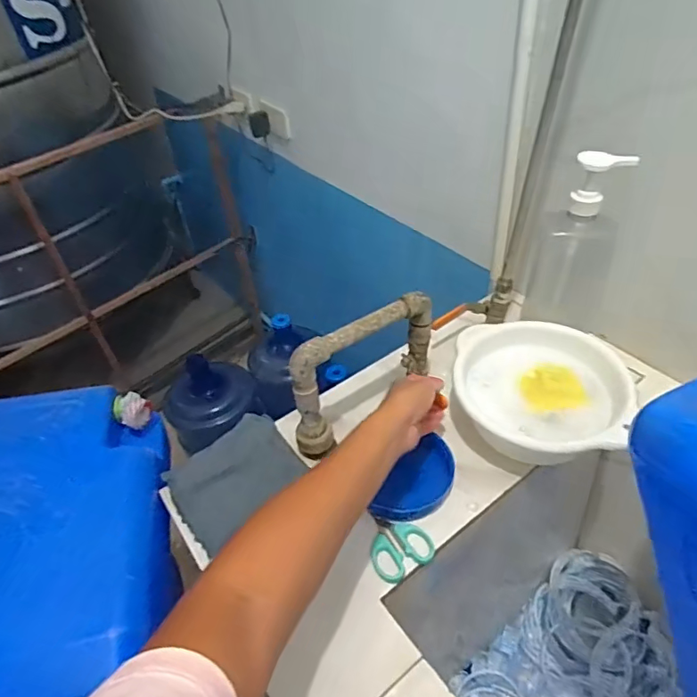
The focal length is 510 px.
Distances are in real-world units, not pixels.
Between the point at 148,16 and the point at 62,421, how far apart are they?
192.5 cm

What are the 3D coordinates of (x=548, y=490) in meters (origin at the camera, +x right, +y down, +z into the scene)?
(0.352, 0.250, 0.883)

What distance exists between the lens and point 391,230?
120.8cm

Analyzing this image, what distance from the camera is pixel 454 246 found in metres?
1.032

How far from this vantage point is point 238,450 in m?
0.634

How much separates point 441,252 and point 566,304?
1.351ft

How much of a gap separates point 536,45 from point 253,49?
88.7 cm

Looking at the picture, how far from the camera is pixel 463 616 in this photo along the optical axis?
0.836 m

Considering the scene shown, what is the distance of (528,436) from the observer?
59.1cm

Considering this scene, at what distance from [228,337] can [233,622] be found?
1.822m

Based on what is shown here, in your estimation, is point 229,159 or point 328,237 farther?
point 229,159

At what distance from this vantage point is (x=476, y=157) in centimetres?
93.4

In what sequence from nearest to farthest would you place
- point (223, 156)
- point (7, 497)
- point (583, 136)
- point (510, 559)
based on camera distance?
point (7, 497) < point (583, 136) < point (510, 559) < point (223, 156)

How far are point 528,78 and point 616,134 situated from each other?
14.6cm

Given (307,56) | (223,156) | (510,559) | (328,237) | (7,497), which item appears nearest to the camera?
(7,497)

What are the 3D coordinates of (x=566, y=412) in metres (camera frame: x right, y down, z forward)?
(0.263, 0.077, 0.606)

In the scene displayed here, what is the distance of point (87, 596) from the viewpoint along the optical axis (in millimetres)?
558

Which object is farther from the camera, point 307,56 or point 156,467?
point 307,56

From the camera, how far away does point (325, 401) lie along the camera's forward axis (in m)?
0.709

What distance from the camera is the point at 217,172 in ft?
5.569

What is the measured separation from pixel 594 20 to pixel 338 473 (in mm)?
571

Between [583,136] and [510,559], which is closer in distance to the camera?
[583,136]

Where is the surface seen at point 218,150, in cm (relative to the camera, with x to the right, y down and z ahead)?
(-41.5, -63.6, 165.6)
